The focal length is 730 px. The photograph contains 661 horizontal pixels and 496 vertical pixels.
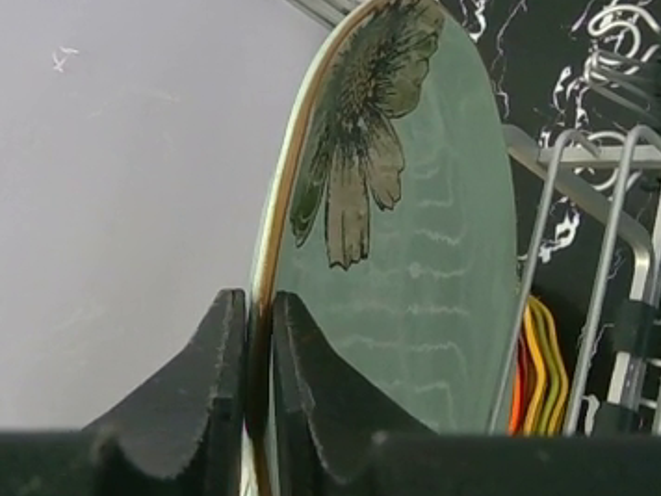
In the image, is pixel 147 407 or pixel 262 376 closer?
pixel 147 407

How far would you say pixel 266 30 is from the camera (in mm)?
754

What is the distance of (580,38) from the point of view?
586 mm

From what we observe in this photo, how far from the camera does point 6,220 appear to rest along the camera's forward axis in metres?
0.585

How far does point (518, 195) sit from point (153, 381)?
514 mm

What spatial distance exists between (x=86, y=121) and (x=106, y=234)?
0.104m

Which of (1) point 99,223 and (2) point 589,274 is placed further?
(1) point 99,223

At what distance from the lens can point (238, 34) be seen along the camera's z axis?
2.395 ft

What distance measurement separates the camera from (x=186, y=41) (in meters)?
0.689

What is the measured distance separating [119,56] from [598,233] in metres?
0.429

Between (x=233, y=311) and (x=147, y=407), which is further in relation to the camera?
(x=233, y=311)

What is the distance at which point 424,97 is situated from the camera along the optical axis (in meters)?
0.208

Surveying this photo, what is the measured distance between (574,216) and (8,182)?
0.448 metres

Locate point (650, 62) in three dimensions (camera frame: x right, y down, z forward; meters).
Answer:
(0.188, -0.110, 0.440)

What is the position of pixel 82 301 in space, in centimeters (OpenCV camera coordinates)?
(-22.2, 4.8, 63.7)

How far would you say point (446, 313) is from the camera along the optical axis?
218mm

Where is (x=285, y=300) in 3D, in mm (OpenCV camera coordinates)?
(-9, 9, 134)

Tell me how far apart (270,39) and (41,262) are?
1.093ft

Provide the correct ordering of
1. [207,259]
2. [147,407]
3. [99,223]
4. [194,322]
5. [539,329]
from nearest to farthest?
[147,407]
[194,322]
[539,329]
[99,223]
[207,259]

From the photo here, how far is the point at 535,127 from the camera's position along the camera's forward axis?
590mm

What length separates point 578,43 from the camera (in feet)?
1.922

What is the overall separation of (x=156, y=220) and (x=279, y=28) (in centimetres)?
24.9

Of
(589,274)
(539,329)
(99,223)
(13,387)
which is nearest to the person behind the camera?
(539,329)
